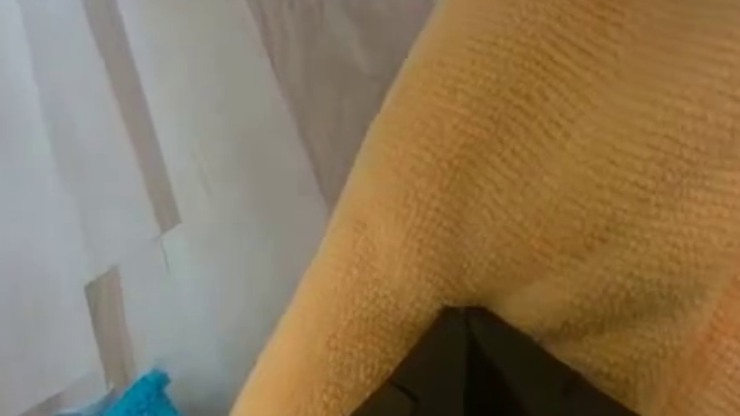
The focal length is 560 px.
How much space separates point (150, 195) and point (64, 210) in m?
0.036

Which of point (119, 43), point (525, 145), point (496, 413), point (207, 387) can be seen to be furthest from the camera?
point (119, 43)

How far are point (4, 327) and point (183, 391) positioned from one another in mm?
78

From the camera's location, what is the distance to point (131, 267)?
161mm

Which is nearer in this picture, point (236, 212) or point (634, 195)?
point (634, 195)

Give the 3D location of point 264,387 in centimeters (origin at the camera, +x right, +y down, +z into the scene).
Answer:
(-2.2, 3.7, 11.5)

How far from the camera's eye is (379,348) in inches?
4.20

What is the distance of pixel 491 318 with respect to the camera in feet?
0.318

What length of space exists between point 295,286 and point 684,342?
8.4 cm

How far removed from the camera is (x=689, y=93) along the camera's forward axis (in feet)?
0.285

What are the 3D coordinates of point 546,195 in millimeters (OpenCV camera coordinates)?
(31, -2, 96)

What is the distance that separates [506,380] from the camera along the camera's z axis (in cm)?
7.3

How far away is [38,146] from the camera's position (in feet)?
0.615

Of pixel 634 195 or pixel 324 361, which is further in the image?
pixel 324 361

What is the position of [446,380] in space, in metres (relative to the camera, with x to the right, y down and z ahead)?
(0.010, 0.023, 0.072)

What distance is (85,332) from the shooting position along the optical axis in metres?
0.166

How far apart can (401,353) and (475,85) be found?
0.052m

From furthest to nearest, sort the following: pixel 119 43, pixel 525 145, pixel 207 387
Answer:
1. pixel 119 43
2. pixel 207 387
3. pixel 525 145

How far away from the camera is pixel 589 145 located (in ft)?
0.307

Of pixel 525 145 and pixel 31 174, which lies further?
pixel 31 174

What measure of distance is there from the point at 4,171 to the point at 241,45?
10.2cm

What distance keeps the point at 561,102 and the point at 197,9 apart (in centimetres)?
11.2

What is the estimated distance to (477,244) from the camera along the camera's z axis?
10.0cm
